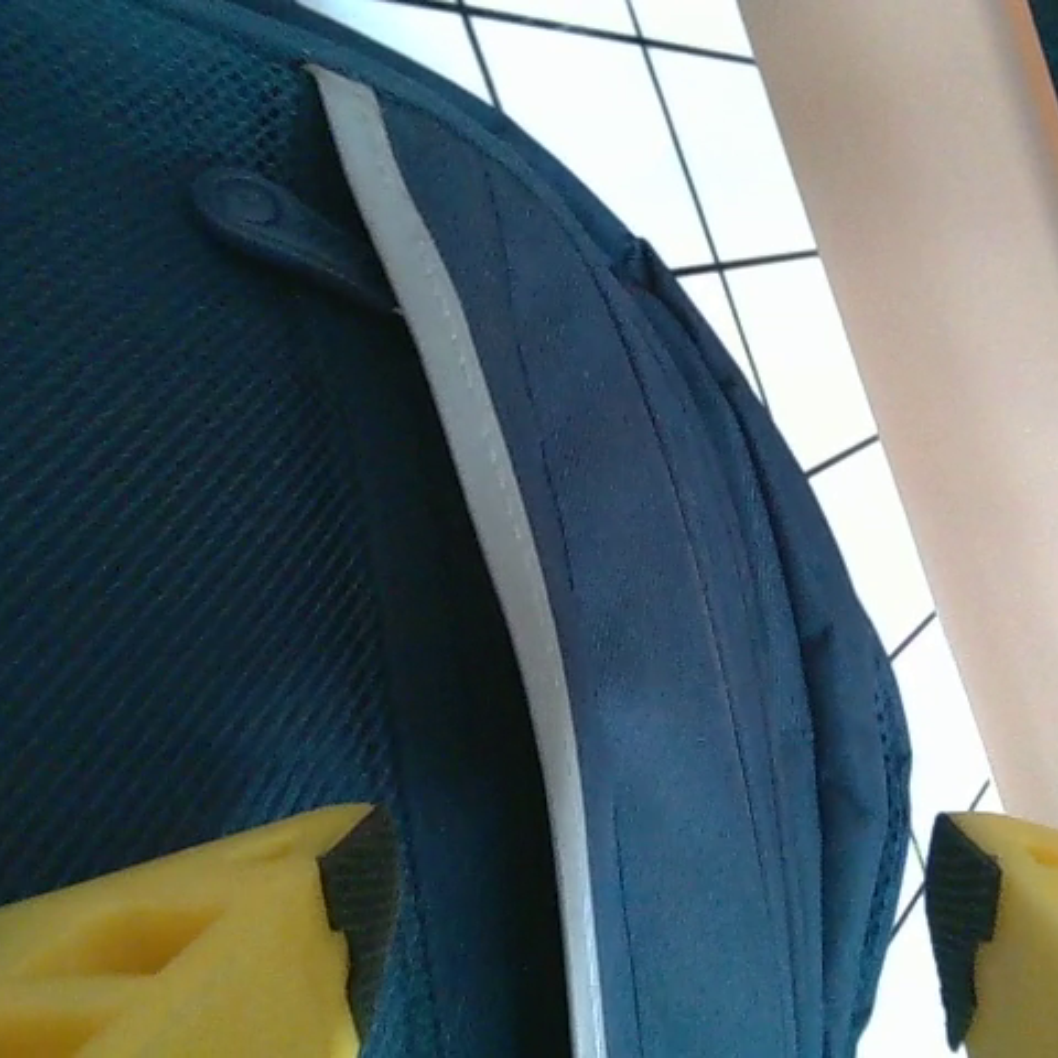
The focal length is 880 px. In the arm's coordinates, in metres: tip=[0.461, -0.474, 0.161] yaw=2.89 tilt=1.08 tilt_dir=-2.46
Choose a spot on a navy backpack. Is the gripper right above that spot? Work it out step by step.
Navy backpack: at (168, 441)
Going straight down, the gripper lands at: (443, 846)
Gap right in the image ≈ -0.042 m
Gap up in the image ≈ 0.048 m
Image right, in the arm's axes = (cos(yaw), sin(yaw)) = (cos(2.89), sin(2.89)) = (-0.969, 0.249)
Image up, in the arm's axes = (-sin(yaw), cos(yaw)) = (-0.249, -0.969)
Move = gap right × image right + gap up × image up = -0.042 × (-0.969, 0.249) + 0.048 × (-0.249, -0.969) = (0.029, -0.057) m
Target = tip + move = (0.461, -0.474) + (0.029, -0.057) = (0.490, -0.531) m
Distance to move = √(0.029² + (-0.057)²) = 0.064 m
Lined up (within 0.02 m)? 0.064 ≥ 0.02, so no
